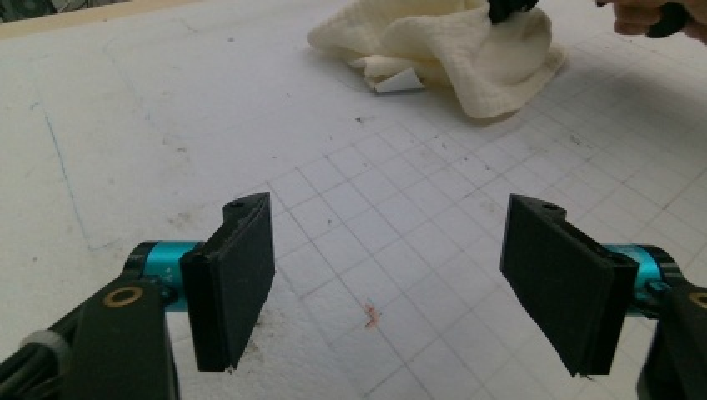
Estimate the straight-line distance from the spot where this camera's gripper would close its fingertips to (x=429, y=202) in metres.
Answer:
0.096

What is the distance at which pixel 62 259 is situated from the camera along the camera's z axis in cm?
16.4

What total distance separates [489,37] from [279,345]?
25.5 centimetres

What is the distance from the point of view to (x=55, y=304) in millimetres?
149

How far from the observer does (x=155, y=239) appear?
17.5 cm

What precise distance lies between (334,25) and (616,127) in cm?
22.6

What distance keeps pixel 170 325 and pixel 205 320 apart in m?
0.086

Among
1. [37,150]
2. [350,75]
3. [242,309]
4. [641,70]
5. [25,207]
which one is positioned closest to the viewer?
[242,309]

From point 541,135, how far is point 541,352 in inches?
6.28

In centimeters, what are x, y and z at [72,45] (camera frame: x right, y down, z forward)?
(-23.1, -12.7, 29.6)

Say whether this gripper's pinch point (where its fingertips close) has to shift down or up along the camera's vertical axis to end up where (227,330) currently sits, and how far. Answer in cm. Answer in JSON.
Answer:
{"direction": "down", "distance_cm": 2.0}

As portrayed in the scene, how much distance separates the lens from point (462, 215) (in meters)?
0.197

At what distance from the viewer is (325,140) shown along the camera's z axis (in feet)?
0.764

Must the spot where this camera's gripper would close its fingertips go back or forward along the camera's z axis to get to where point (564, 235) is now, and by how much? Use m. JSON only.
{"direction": "back", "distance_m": 0.034}

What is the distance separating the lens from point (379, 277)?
0.551 ft

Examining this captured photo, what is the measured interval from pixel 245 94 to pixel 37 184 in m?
0.135

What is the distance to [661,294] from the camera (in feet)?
0.222

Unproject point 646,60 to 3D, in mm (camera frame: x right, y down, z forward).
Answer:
(290, -136, 353)

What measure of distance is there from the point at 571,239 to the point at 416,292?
95 millimetres

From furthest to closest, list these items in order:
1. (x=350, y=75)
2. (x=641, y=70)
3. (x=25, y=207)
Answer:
(x=641, y=70) → (x=350, y=75) → (x=25, y=207)

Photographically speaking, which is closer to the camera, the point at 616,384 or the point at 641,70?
the point at 616,384

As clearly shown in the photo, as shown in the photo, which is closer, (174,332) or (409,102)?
(174,332)

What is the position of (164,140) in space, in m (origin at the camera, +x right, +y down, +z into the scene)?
(-0.117, -0.036, 0.223)

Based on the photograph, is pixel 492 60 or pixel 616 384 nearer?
pixel 616 384

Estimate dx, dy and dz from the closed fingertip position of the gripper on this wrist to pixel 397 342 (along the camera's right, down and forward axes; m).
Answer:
(0.008, 0.052, 0.035)

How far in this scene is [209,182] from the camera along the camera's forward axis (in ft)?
0.662

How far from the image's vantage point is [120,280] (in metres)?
0.070
